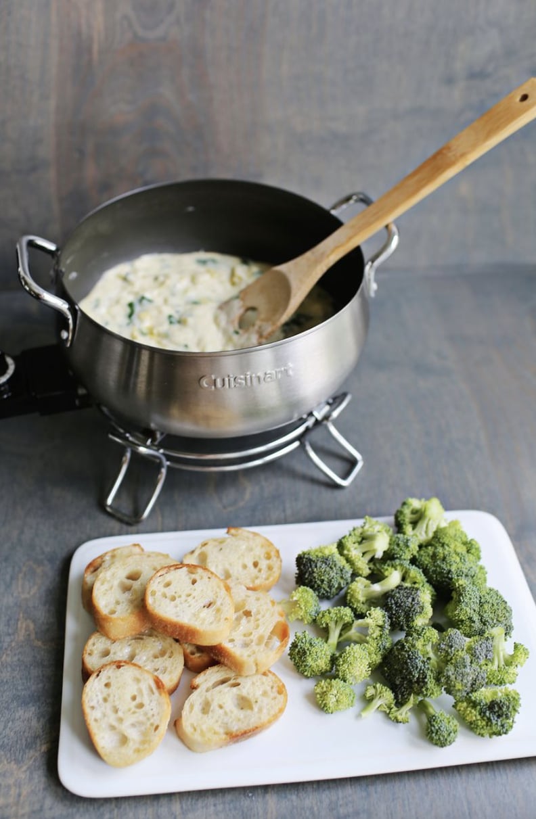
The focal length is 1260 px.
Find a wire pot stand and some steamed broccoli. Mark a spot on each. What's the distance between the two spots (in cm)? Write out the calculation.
Wire pot stand: pixel (229, 456), depth ~ 87.0 cm
Steamed broccoli: pixel (411, 667), depth ~ 76.0 cm
Offset in the image plane ~ 16.8 cm
Depth offset = 87.0 - 76.0 = 11.0 cm
Total distance = sqrt(offset in the image plane**2 + depth offset**2) = sqrt(16.8**2 + 11.0**2) = 20.1 cm
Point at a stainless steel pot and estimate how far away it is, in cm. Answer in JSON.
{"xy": [207, 376], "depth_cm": 79.1}
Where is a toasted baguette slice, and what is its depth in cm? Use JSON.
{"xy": [229, 707], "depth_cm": 75.3}
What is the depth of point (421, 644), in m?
0.774
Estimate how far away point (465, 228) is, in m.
1.104
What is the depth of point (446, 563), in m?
0.817
